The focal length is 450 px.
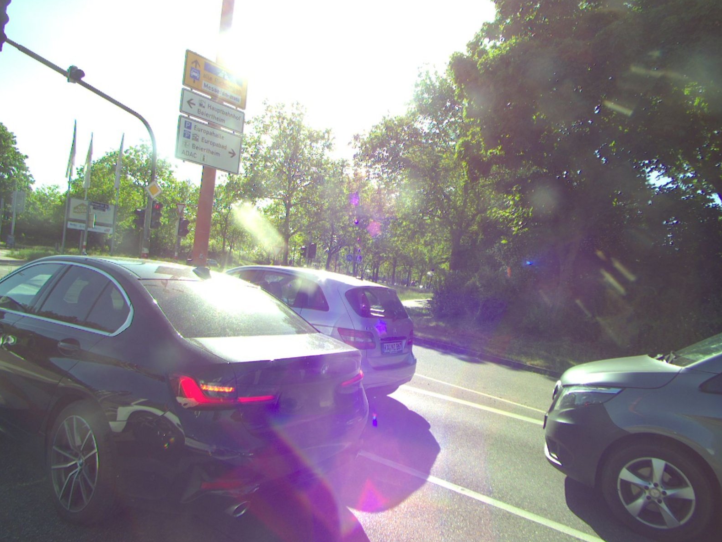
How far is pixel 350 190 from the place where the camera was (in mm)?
34064

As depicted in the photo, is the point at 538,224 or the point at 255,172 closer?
the point at 538,224

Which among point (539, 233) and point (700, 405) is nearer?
point (700, 405)

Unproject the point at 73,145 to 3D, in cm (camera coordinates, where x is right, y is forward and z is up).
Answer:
(-2103, 3325, 884)

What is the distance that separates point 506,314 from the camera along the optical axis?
621 inches

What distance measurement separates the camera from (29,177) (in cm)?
5746

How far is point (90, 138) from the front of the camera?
3642 cm

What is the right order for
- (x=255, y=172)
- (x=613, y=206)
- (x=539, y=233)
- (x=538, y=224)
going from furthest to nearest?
1. (x=255, y=172)
2. (x=538, y=224)
3. (x=539, y=233)
4. (x=613, y=206)

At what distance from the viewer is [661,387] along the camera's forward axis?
3.34 metres

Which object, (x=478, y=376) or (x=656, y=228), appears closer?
(x=478, y=376)

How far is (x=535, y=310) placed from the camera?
14860mm

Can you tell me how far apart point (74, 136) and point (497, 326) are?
33.4m

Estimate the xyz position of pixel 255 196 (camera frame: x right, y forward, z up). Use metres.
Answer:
(-7.78, 33.47, 5.29)

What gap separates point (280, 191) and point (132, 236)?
51.1 meters

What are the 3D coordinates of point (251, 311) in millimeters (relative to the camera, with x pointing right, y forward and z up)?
(-751, 3089, -267)

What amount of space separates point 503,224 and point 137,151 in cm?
3535

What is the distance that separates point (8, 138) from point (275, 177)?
42.2 meters

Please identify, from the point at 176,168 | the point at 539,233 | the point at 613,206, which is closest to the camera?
the point at 613,206

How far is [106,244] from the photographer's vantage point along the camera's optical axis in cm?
6960

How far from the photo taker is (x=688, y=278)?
15.2 m

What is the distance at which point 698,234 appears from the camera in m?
11.2

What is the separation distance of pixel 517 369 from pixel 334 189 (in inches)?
941

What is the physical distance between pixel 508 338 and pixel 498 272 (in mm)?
6038
